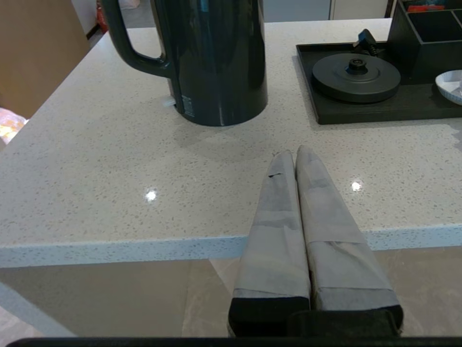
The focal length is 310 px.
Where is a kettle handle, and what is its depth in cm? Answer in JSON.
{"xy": [150, 65], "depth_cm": 35.7}
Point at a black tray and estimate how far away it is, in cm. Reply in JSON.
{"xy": [417, 102], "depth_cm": 46.8}
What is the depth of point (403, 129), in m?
0.430
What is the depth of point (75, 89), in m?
0.529
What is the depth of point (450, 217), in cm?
32.1
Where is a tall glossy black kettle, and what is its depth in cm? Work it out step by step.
Location: (210, 63)
Edge pixels: (126, 63), (264, 63)
Size in the image = 264 − 126 = 138 px
True size ≈ 16.7 cm
Distance = focal length × true size / size in the image = 310 × 16.7 / 138 = 37.5 cm
